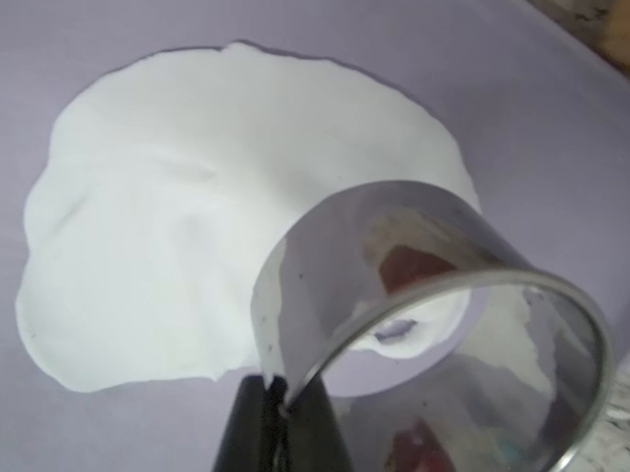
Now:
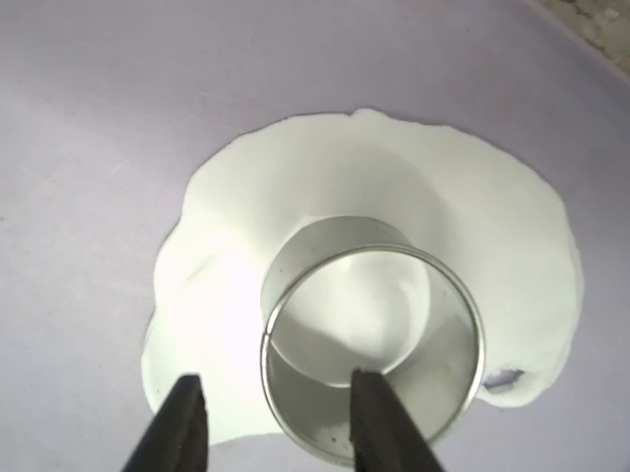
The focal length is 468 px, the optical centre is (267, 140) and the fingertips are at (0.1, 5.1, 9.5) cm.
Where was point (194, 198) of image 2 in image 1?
[60, 140]
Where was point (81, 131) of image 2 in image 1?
out of view
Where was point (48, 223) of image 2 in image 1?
out of view
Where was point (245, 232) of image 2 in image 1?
[115, 176]
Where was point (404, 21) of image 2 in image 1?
out of view
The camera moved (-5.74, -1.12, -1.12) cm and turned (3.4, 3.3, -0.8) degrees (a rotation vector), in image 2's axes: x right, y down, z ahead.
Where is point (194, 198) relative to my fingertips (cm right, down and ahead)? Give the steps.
Same point in image 1: (60, 140)
Lens distortion: small
With the camera's turn undone = (60, 140) rotated by (-3.4, -3.3, 0.8) degrees = (26, 165)
Disparity in x = 26 - 194 = -168 px
Pixels from centre = 26 - 267 = -241 px
Depth = (focal length * move right - pixels from centre * move ahead) / disparity = (468 * (-5.74) - (-241) * (-1.12)) / (-168) = (-2686.32 - 269.92) / (-168) = -2956.24 / (-168) = 17.6 cm
Right of the camera: about -2.8 cm
Down from the camera: about 2.0 cm
Offset = (right, down, depth) - fingertips = (-2.8, 2.0, 17.6) - (0.1, 5.1, 9.5) = (-2.9, -3.1, 8.1) cm
Between the fingers? no
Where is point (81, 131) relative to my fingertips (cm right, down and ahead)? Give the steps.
Same point in image 1: out of view, so can't triangulate
Estimated depth: about 17.3 cm
Right of the camera = (x - centre x) * depth / focal length = (81 - 267) * 17.3 / 468 = -6.9 cm
Down from the camera = (y - centre y) * depth / focal length = (131 - 140) * 17.3 / 468 = -0.3 cm
Offset = (right, down, depth) - fingertips = (-6.9, -0.3, 17.3) - (0.1, 5.1, 9.5) = (-7.0, -5.4, 7.8) cm
Between the fingers? no
